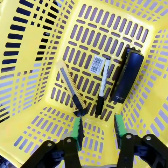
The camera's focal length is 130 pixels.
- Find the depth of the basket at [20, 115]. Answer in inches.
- 9.2 inches
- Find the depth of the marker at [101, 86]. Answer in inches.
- 11.0 inches
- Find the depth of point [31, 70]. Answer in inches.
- 8.6 inches
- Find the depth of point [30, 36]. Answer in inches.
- 6.9 inches
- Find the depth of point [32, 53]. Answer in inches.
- 7.9 inches
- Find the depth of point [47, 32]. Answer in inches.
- 8.3 inches
